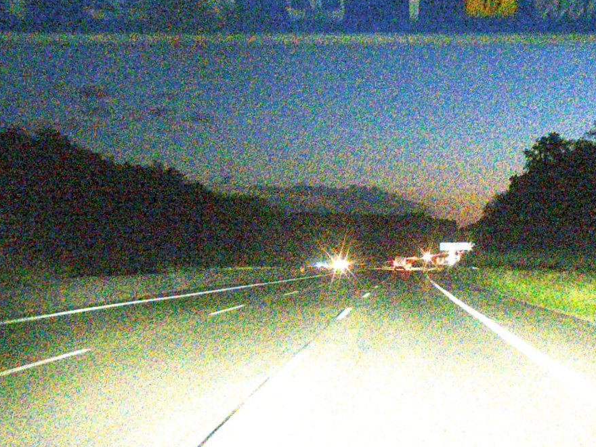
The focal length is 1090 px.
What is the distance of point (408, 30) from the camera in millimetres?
20836

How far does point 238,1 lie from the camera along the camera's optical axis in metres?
21.1

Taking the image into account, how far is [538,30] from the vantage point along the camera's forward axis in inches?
811

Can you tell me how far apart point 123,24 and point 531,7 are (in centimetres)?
774

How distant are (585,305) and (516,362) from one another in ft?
50.0

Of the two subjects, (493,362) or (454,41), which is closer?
(493,362)

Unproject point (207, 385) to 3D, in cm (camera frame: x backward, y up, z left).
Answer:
(-1330, -186, 107)

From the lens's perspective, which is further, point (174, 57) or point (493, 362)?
point (174, 57)

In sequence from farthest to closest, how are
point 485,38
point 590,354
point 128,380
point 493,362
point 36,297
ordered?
point 36,297 > point 485,38 > point 590,354 > point 493,362 > point 128,380

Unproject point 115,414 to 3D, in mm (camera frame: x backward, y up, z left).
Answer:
(-10771, -1764, 1744)

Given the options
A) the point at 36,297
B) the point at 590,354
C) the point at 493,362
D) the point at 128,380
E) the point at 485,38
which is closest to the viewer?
the point at 128,380

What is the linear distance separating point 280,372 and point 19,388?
3545mm

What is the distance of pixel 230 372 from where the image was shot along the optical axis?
14.9m

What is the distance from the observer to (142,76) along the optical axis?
21418 millimetres

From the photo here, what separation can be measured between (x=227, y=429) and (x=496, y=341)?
12406 millimetres

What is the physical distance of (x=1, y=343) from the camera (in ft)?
63.5

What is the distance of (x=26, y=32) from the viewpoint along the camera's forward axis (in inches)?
846

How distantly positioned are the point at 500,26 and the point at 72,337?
9.78 metres

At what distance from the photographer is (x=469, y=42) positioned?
20724 millimetres

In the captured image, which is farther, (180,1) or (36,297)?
(36,297)

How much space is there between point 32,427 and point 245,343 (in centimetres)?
1018

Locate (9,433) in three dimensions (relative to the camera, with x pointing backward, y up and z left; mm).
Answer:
(-9626, -1714, 2448)

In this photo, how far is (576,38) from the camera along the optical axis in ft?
67.4
